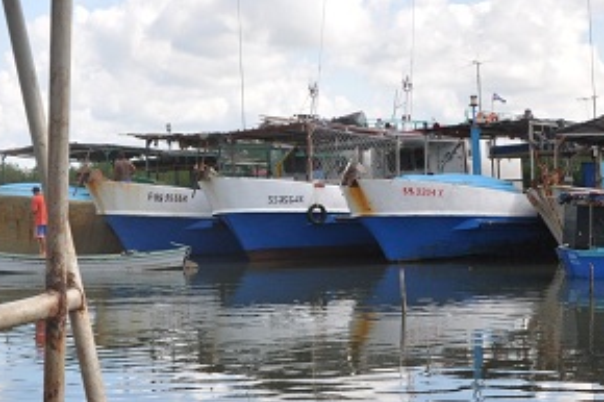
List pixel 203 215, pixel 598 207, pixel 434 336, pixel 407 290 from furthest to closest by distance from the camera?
pixel 203 215
pixel 598 207
pixel 407 290
pixel 434 336

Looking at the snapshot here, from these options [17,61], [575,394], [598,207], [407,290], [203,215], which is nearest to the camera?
[17,61]

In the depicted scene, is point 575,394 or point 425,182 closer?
point 575,394

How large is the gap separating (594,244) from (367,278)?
229 inches

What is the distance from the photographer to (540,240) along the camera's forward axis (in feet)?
115

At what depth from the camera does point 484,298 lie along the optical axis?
73.2 feet

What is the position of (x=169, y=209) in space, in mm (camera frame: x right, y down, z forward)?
(-4135, 261, 34345)

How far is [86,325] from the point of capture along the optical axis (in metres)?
2.87

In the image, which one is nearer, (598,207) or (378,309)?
(378,309)

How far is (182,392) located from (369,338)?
5145mm

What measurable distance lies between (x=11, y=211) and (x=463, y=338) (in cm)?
1888

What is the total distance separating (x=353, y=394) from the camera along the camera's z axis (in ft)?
37.6

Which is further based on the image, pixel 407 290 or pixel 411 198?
pixel 411 198

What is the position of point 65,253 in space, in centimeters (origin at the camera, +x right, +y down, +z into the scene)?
(-61, 13, 282)

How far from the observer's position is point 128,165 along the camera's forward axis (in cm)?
3509

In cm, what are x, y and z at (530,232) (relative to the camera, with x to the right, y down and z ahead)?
(695, 97, 3432)

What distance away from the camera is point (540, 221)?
1350 inches

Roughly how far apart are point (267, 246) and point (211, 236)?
138 inches

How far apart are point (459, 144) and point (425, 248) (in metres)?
5.66

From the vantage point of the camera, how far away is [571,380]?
12374 mm

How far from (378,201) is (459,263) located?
3.75m

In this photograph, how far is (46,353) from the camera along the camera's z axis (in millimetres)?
2789

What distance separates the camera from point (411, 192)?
31.1m
